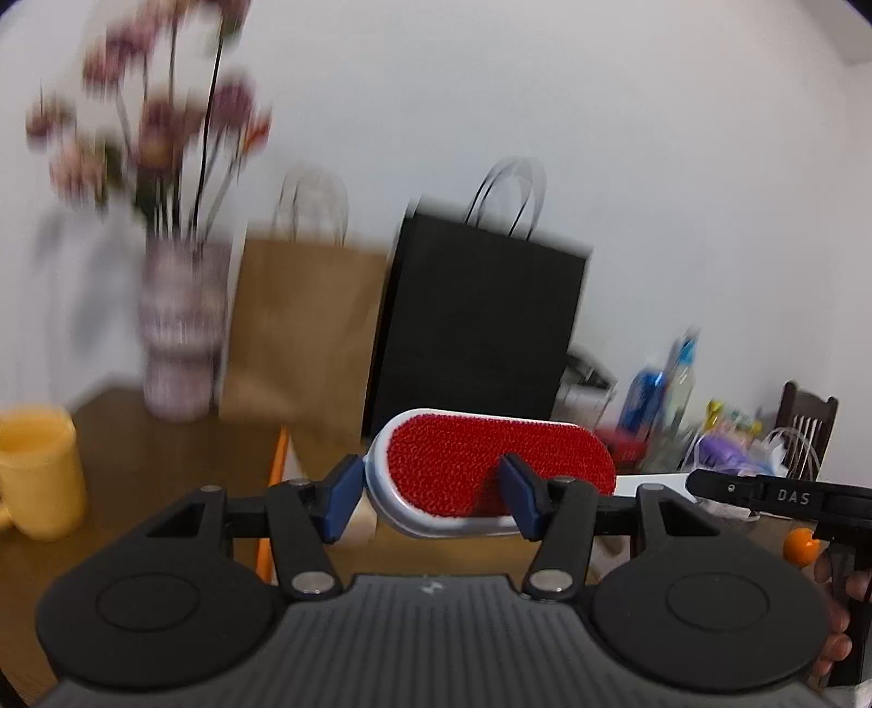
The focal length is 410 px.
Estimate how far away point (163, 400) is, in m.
0.46
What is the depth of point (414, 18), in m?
0.47
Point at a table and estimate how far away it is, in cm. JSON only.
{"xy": [164, 463], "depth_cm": 36.5}
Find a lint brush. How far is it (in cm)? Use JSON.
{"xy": [491, 469], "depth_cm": 14.8}
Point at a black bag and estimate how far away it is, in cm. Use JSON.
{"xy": [480, 327], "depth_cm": 52.2}
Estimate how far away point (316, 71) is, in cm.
47.7
